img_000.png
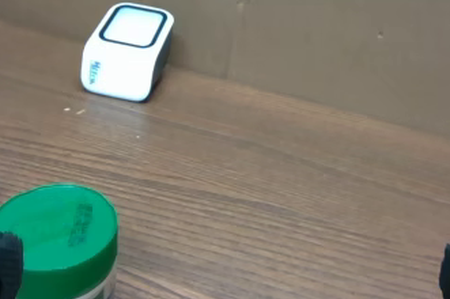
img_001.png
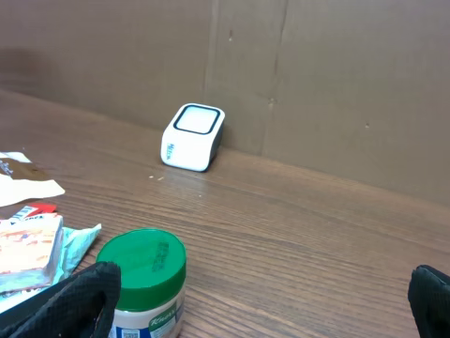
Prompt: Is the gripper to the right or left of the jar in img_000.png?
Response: right

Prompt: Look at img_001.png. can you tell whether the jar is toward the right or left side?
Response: left

